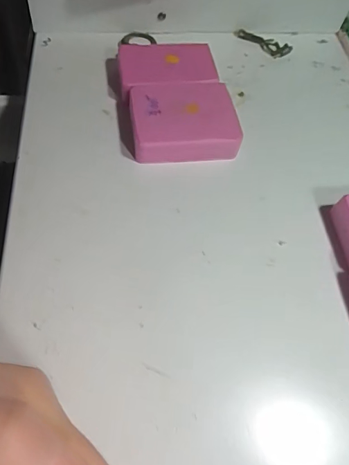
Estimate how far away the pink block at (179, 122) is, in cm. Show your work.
Edges: (130, 121), (239, 121)
Actual size ≈ 7.2 cm
Size in the image = 239 − 130 = 109 px
Focal length ≈ 390 px
Depth = focal length × actual size / size in the image = 390 × 7.2 / 109 = 25.8 cm
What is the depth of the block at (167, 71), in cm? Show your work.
Edges: (119, 74), (211, 53)
Actual size ≈ 6.9 cm
Size in the image = √((211 − 119)² + (74 − 53)²) = 94 px
Depth = focal length × actual size / size in the image = 390 × 6.9 / 94 = 28.6 cm
